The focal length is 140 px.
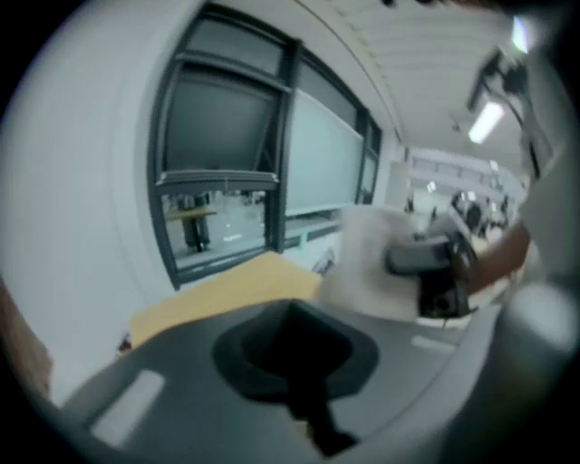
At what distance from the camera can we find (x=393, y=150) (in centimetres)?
227.0

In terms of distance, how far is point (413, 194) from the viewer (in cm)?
376.2

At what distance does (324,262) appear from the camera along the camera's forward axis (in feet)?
4.47

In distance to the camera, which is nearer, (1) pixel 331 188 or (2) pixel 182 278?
(2) pixel 182 278

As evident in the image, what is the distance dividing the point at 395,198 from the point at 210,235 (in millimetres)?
3544

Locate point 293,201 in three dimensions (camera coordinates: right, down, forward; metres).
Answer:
(0.018, -0.296, 1.344)

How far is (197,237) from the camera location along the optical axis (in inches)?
62.60

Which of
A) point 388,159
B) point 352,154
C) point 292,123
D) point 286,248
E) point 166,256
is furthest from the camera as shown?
point 388,159

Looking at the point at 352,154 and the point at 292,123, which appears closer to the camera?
the point at 292,123

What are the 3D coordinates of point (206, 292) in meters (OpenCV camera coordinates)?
(-0.284, 0.204, 0.390)

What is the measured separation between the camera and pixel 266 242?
1399 millimetres

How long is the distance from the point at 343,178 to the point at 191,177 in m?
1.82

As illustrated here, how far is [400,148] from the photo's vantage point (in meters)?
2.70

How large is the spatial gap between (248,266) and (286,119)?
1126mm

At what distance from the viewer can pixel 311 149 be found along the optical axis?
1.28 metres

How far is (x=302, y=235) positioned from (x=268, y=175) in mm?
698

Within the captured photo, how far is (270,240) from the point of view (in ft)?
4.46

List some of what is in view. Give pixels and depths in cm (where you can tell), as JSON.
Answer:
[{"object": "cloth", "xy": [367, 263]}, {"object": "table", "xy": [227, 291], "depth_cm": 40.3}]
